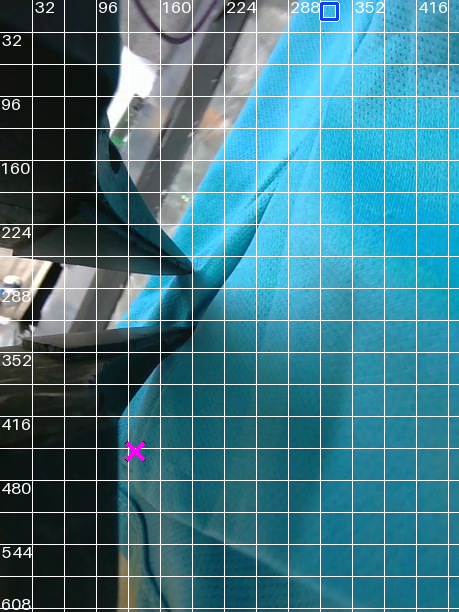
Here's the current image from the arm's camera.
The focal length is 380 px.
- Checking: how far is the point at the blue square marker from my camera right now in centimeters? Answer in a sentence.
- From where the picture was taken, the point at the blue square marker is about 14.8cm away.
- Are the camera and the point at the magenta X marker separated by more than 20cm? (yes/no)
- No.
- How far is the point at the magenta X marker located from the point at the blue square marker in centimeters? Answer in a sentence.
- As the crow flies, the point at the magenta X marker to the point at the blue square marker is 18.4cm.
